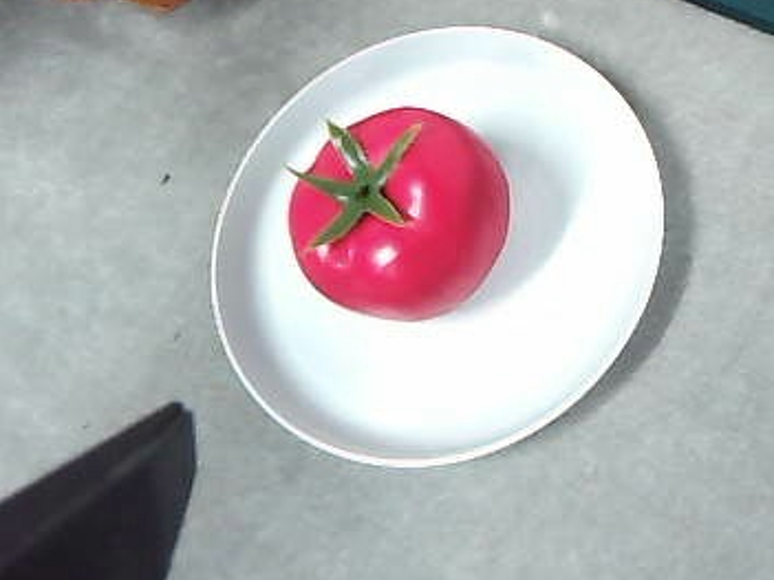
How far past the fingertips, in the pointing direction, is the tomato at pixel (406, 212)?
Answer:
216 millimetres.
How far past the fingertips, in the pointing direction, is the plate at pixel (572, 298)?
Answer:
235 millimetres.
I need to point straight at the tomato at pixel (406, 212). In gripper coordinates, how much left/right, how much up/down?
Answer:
The alignment correction needed for the tomato at pixel (406, 212) in gripper coordinates is 36 millimetres to the left and 59 millimetres down.
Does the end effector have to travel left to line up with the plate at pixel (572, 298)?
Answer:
No.
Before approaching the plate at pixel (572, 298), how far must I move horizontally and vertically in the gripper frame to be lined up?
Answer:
In the end effector's frame, pointing the fingers straight at the plate at pixel (572, 298) calls for a shift of 24 millimetres to the right and 103 millimetres down.
